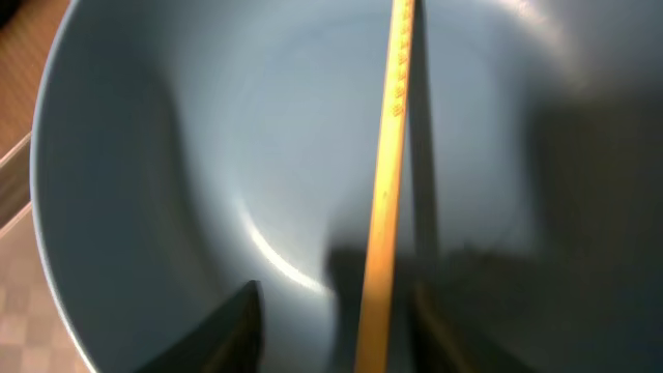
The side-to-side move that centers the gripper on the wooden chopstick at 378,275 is 1.3 cm to the right.
